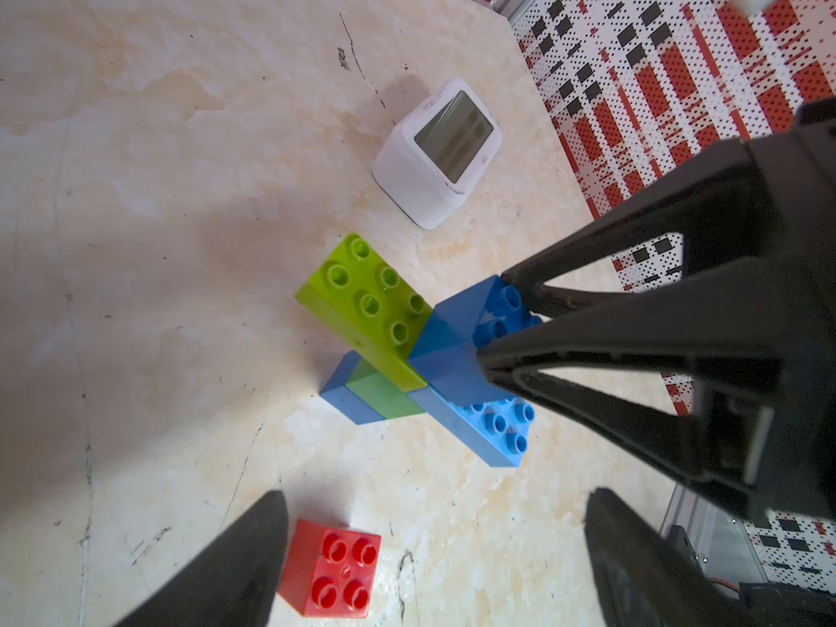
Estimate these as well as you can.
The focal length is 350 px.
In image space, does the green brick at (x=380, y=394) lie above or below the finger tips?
Above.

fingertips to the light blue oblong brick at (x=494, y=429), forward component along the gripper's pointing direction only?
5.8 centimetres.

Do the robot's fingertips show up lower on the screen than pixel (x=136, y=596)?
No.

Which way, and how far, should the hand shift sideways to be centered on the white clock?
Right by 0.2 centimetres.

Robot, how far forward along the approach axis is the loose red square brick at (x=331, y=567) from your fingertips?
3.1 centimetres.

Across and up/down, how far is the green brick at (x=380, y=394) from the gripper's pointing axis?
Left by 2.9 centimetres and down by 3.1 centimetres.

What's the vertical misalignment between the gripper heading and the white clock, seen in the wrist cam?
Up by 6.5 centimetres.

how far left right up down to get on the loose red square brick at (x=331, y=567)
Left by 4.8 centimetres and down by 8.3 centimetres.

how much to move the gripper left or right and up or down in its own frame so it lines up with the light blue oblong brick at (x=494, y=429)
Right by 2.7 centimetres and down by 3.0 centimetres.

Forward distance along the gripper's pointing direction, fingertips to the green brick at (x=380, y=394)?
8.2 centimetres.

